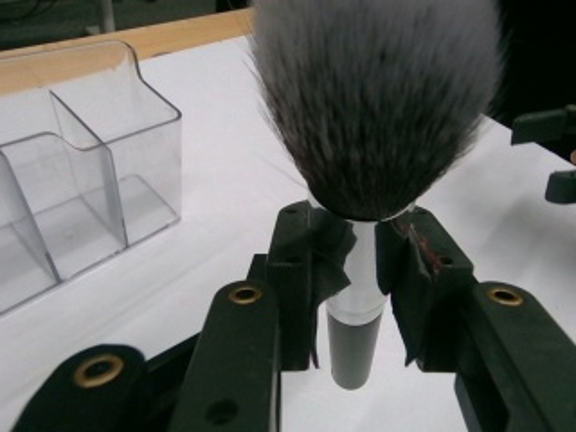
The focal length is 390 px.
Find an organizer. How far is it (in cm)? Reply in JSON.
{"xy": [31, 197], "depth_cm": 17.1}
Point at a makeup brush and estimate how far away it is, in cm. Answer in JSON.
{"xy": [378, 67], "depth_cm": 5.6}
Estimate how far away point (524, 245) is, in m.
0.34
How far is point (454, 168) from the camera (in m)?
0.40
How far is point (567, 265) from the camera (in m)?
0.34
